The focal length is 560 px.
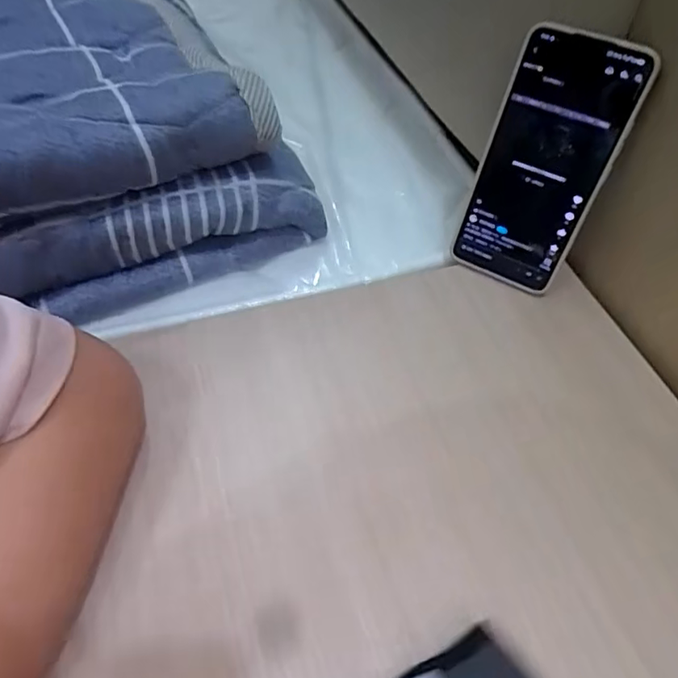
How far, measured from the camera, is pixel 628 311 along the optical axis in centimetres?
36.0

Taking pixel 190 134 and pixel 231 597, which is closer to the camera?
pixel 231 597

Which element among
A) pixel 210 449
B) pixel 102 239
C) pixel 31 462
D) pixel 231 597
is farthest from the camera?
pixel 102 239

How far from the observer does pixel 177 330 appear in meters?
0.39

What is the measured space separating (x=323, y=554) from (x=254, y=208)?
23.0cm

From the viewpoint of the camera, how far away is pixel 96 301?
0.39m

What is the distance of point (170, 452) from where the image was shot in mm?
323

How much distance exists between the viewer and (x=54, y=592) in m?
0.24

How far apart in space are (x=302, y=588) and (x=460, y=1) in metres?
0.34

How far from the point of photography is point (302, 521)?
0.30 metres

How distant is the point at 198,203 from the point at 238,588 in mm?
240

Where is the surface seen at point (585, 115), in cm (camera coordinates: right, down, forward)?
(15.0, -13.7, 33.9)

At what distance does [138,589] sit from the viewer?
0.28 meters

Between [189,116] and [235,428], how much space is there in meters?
0.19

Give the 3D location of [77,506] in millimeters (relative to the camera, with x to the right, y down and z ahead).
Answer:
(-122, 78, 259)

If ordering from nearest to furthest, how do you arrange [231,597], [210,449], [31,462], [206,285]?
1. [31,462]
2. [231,597]
3. [210,449]
4. [206,285]

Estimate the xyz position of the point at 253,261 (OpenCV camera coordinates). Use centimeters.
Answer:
(-6.5, -5.9, 41.9)

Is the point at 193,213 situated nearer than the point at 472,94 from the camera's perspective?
Yes

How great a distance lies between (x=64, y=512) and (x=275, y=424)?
0.12 metres

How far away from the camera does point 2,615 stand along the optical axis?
9.00 inches

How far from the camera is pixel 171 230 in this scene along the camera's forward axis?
0.38 meters

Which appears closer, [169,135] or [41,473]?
[41,473]
